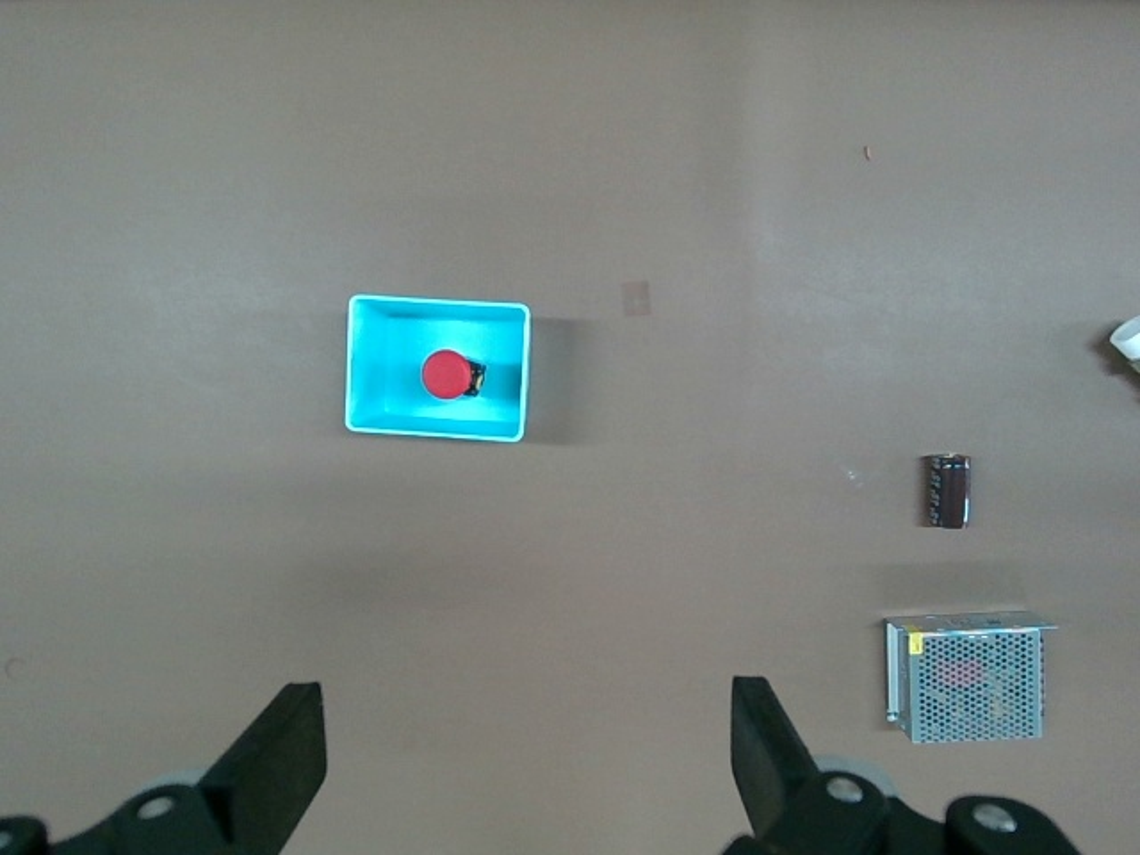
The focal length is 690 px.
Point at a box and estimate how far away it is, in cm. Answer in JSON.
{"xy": [374, 378], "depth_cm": 58.9}
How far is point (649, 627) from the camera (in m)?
0.625
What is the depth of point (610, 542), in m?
0.619
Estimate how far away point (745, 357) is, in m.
0.599
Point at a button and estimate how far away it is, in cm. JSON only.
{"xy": [447, 374], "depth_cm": 53.5}
